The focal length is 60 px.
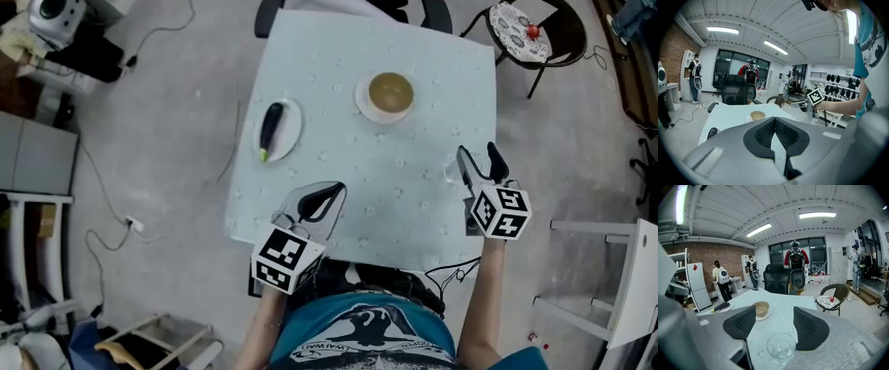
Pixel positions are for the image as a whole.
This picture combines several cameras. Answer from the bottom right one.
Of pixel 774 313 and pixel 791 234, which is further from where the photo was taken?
pixel 791 234

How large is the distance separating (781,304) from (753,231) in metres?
2.653

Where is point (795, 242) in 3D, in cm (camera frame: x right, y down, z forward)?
(50.8, -82.7, 121.1)

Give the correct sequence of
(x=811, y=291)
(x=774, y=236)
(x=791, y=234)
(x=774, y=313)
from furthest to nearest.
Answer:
1. (x=774, y=236)
2. (x=791, y=234)
3. (x=811, y=291)
4. (x=774, y=313)

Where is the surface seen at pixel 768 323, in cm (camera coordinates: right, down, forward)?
(-2.6, 23.1, 24.9)

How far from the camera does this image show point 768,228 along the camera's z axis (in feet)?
7.513

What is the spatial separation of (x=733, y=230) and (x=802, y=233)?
11.211 ft

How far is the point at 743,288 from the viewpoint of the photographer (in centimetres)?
317.1

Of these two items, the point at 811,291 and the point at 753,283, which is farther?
the point at 753,283

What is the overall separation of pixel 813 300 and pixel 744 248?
4230 millimetres

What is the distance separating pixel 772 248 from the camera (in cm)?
389.2

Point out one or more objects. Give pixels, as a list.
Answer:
- clear glass (781,346)

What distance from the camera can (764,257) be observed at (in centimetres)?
387.5

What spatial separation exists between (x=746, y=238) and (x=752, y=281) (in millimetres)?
2514

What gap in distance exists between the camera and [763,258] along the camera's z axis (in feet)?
12.856

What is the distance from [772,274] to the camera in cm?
103.4

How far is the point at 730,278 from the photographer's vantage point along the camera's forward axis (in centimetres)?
235.6

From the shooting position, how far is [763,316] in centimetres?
29.3
